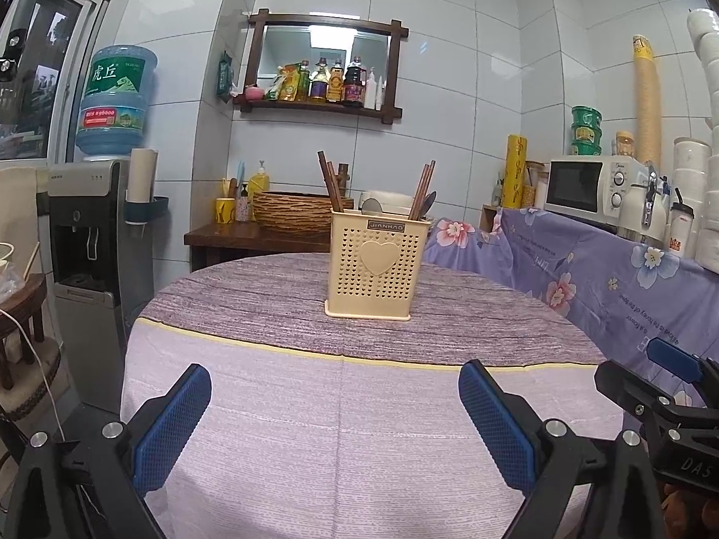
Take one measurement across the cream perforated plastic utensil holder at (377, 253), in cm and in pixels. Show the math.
Physical size ≈ 13.2 cm
Edges: (330, 262), (418, 269)
Size in pixels = √((418 − 330)² + (269 − 262)²) = 88 px
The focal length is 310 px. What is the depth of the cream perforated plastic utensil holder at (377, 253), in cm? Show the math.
Distance from the camera = focal length × physical size ÷ size in pixels = 310 × 13.2 ÷ 88 = 46.5 cm
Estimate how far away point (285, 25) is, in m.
1.15
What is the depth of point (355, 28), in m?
1.15
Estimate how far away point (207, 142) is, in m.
1.05
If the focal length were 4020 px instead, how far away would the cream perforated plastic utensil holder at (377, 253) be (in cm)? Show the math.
Distance from the camera = focal length × physical size ÷ size in pixels = 4020 × 13.2 ÷ 88 = 603.0 cm
